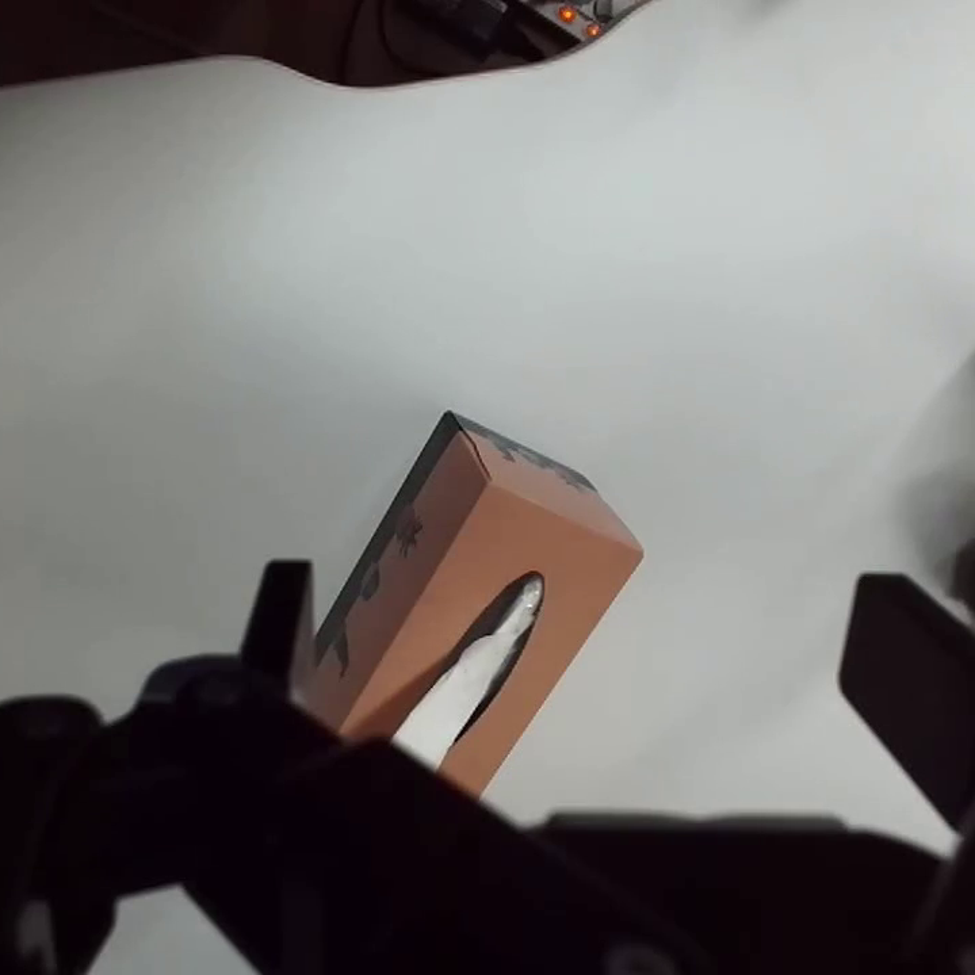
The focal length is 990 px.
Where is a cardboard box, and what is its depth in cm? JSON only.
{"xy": [497, 516], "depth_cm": 58.0}
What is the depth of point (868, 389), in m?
0.730
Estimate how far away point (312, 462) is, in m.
0.678
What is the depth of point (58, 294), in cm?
60.4
